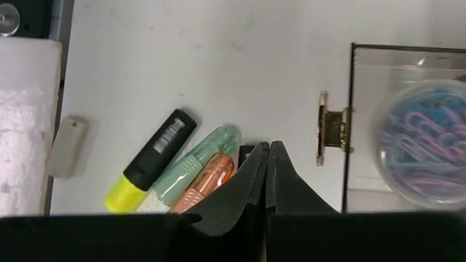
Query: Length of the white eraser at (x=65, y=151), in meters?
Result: 0.056 m
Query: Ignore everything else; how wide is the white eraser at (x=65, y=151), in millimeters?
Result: 23 mm
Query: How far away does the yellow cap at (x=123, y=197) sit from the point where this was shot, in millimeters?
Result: 306 mm
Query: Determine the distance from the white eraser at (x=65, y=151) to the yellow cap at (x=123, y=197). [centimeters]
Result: 7.0 cm
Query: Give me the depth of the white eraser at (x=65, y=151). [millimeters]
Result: 319 mm
